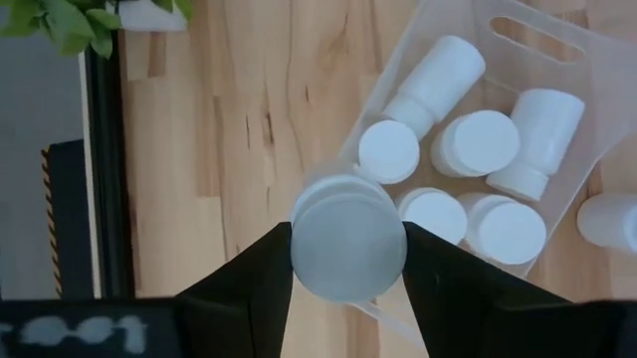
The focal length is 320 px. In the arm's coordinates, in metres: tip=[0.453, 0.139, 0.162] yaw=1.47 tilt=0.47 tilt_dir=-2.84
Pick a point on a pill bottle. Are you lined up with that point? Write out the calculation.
Pill bottle: at (347, 242)
Going straight down, the gripper lands at: (350, 238)
Gap right in the picture ≈ 0.001 m
Gap up in the picture ≈ 0.000 m
Picture right, in the arm's axes = (cos(yaw), sin(yaw)) = (cos(1.47), sin(1.47)) = (0.101, 0.995)
Picture up, in the arm's axes = (-sin(yaw), cos(yaw)) = (-0.995, 0.101)
Move = gap right · picture right + gap up · picture up = 0.001 · (0.101, 0.995) + 0.000 · (-0.995, 0.101) = (0.000, 0.001) m
New position = tip + move = (0.453, 0.139) + (0.000, 0.001) = (0.453, 0.140) m
Length of the move = √(0.000² + 0.001²) = 0.001 m
Lined up (within 0.02 m)? 0.001 < 0.02, so yes
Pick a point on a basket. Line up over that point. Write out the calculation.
Basket: at (557, 46)
Going straight down, the gripper lands at: (350, 238)
Gap right in the picture ≈ 0.144 m
Gap up in the picture ≈ 0.134 m
Picture right, in the arm's axes = (cos(yaw), sin(yaw)) = (cos(1.47), sin(1.47)) = (0.101, 0.995)
Picture up, in the arm's axes = (-sin(yaw), cos(yaw)) = (-0.995, 0.101)
Move = gap right · picture right + gap up · picture up = 0.144 · (0.101, 0.995) + 0.134 · (-0.995, 0.101) = (-0.119, 0.157) m
New position = tip + move = (0.453, 0.139) + (-0.119, 0.157) = (0.334, 0.296) m
Length of the move = √((-0.119)² + 0.157²) = 0.197 m
Lined up before the move (within 0.02 m)? 0.197 ≥ 0.02, so no
